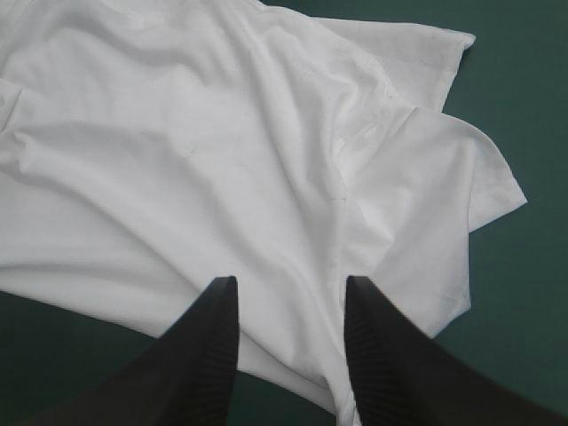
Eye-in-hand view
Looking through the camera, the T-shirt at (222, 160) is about 36.5 centimeters away.
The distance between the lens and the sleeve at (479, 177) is 32.3 centimeters.
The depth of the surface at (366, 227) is 33.3 centimeters.
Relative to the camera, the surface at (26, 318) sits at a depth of 37.8 centimeters.
